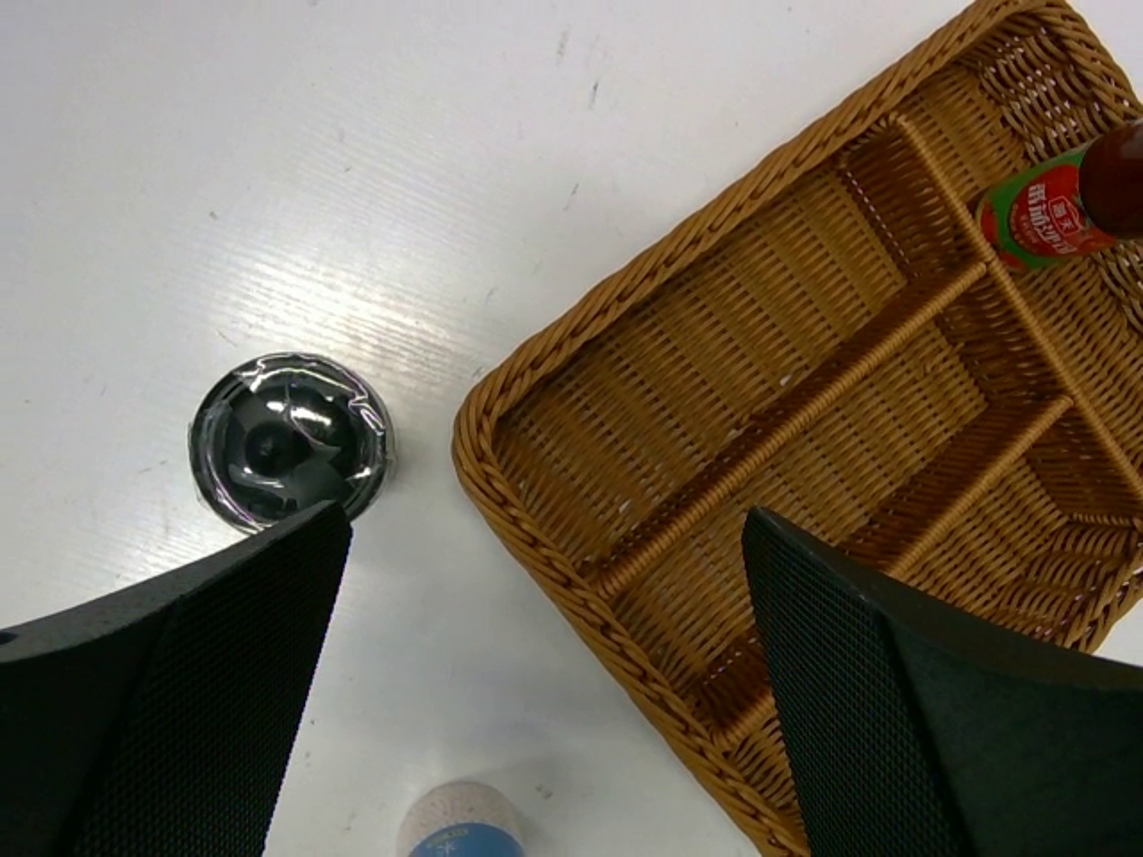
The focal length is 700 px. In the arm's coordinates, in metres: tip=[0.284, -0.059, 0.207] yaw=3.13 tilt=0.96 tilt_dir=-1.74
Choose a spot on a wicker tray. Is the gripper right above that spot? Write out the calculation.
Wicker tray: at (824, 356)
Going straight down, the gripper lands at: (481, 497)
Gap right in the image ≈ 0.185 m
Gap up in the image ≈ 0.075 m
Image right, in the arm's axes = (cos(yaw), sin(yaw)) = (cos(3.13), sin(3.13)) = (-1.000, 0.012)
Image up, in the arm's axes = (-sin(yaw), cos(yaw)) = (-0.012, -1.000)
Move = gap right × image right + gap up × image up = 0.185 × (-1.000, 0.012) + 0.075 × (-0.012, -1.000) = (-0.186, -0.073) m
New position = tip + move = (0.284, -0.059) + (-0.186, -0.073) = (0.098, -0.132) m
Distance to move = √((-0.186)² + (-0.073)²) = 0.200 m
Lined up (within 0.02 m)? 0.200 ≥ 0.02, so no
